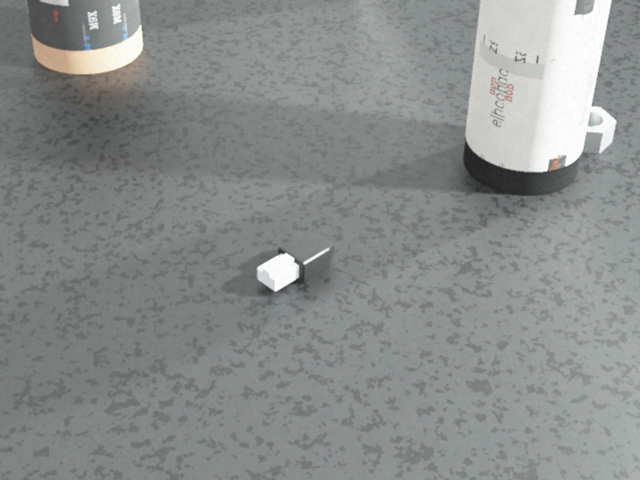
distance from camera to the plug @ (297, 260)? A rough figure will do. 0.51 meters.
depth from camera for the spot at pixel (31, 5)
A rough figure will do. 0.64 meters.
How far does the camera sit from the spot at pixel (77, 416)? A rough figure will do. 0.44 meters.
Where along the depth axis is the spot at pixel (608, 74), counting from the camera? A rough figure will do. 0.67 meters.
Estimate depth: the spot at pixel (5, 240). A rough figure will do. 0.53 meters.
Can you estimate how far the spot at pixel (608, 74) is from the plug @ (297, 260)? A rough figure will do. 0.27 meters.
What depth would a depth sensor at the camera report for the spot at pixel (577, 52)? A rough figure will do. 0.52 meters.
